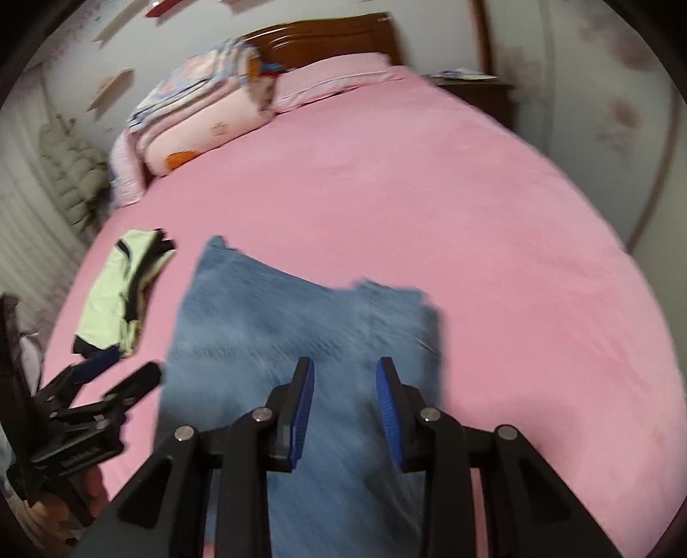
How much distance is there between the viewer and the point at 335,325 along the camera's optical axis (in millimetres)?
253

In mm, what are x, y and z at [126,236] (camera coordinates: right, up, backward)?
(-563, 152, -491)

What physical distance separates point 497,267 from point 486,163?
0.878 ft

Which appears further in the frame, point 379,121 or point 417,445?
point 379,121

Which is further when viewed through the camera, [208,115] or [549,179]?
[208,115]

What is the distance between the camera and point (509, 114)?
3.493 feet

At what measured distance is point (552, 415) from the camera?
0.553 feet

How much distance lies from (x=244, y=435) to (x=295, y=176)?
557 millimetres

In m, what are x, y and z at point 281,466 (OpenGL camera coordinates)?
(-0.019, -0.052, -0.066)

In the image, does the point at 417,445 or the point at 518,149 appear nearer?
the point at 417,445

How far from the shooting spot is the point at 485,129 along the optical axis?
19.22 inches

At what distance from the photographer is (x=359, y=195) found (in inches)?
16.65

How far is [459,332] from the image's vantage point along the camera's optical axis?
24.9 cm

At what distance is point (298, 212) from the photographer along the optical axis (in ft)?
1.442

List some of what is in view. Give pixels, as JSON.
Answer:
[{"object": "jeans", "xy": [275, 317]}]

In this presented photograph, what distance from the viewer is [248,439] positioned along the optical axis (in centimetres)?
6.5

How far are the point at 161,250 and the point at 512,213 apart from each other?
0.650m

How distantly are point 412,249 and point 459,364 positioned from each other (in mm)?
161
